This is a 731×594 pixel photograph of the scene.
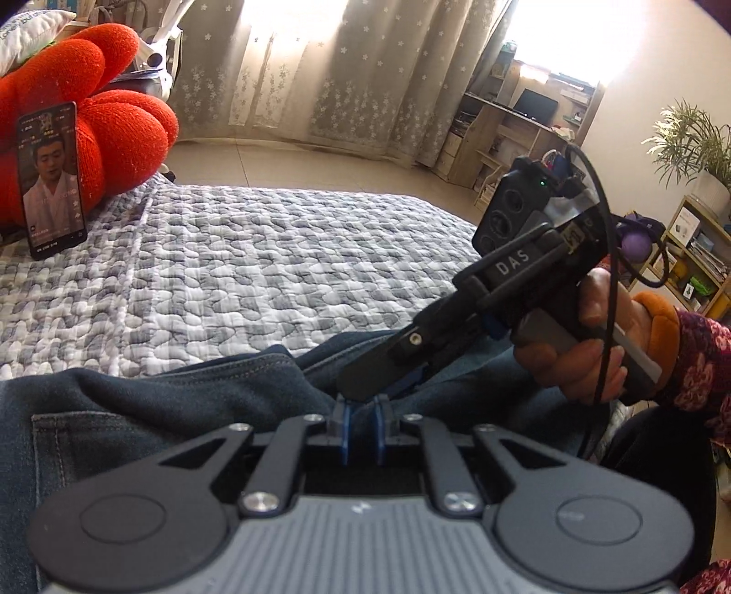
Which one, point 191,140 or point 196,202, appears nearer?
point 196,202

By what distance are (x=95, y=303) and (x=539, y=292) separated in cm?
33.1

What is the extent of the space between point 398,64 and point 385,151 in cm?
64.2

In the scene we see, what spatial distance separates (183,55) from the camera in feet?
3.95

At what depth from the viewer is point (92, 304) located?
227mm

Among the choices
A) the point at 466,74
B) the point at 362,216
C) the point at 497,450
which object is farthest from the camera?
the point at 466,74

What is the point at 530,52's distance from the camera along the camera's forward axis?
5.473ft

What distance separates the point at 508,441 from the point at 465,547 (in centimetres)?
4.5

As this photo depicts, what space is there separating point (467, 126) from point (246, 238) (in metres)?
2.28

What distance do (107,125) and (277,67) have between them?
5.669 ft

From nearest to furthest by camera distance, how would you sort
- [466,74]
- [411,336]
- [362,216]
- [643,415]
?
[411,336] → [643,415] → [362,216] → [466,74]

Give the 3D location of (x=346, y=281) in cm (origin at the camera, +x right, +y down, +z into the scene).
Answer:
(-1.3, -4.0, 33.5)

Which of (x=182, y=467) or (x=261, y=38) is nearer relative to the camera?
(x=182, y=467)

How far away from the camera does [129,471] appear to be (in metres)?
0.06

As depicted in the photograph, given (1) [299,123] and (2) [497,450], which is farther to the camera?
(1) [299,123]

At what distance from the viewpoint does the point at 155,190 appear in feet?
1.26

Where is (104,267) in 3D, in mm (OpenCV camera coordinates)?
(-248, -52, 260)

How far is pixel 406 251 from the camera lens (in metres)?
0.41

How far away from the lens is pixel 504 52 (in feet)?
5.92

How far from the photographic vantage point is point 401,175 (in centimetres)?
206.4

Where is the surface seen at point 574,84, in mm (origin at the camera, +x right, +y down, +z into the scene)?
(1375, -1522, 1459)

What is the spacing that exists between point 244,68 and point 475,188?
1.80m

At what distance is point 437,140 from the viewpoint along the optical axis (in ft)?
7.09
